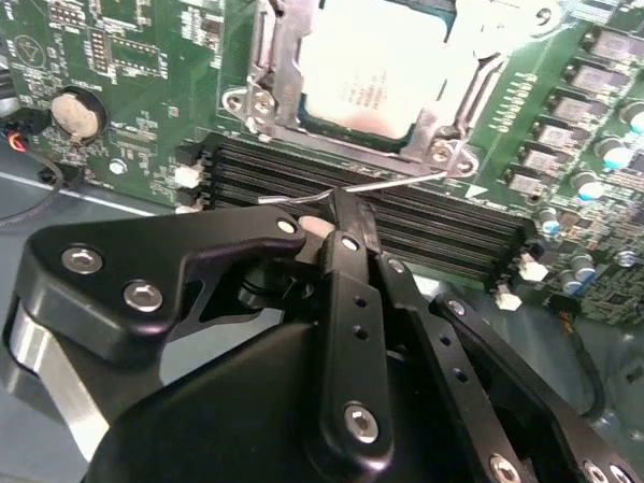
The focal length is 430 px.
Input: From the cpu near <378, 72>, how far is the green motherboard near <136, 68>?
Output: I'd say 9.6 centimetres.
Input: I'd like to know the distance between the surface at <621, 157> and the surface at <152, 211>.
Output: It's about 19.9 centimetres.
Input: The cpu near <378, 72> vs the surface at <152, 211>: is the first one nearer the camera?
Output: yes
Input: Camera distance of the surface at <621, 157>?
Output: Close to 14.9 centimetres.
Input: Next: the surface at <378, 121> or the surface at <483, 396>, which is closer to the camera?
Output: The surface at <483, 396>.
